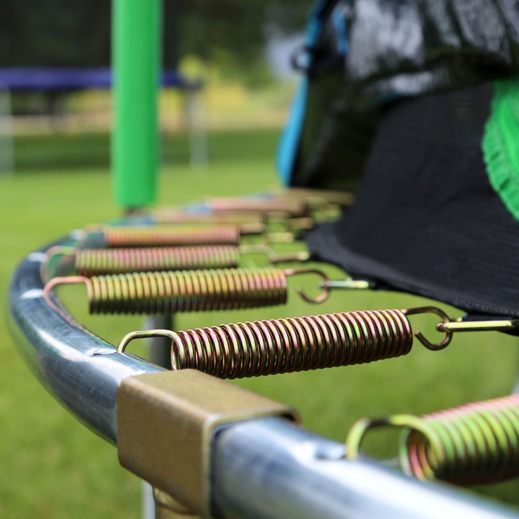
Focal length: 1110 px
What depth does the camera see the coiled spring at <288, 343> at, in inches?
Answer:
Close to 18.6 inches.
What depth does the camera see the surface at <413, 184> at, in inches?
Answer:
Close to 27.4 inches.
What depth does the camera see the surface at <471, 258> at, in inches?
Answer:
Close to 23.9 inches.
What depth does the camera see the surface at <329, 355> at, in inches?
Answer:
Close to 19.0 inches.
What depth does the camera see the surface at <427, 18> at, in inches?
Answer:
Close to 27.6 inches.
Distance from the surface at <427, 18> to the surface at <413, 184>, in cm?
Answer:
About 10.6 centimetres apart.
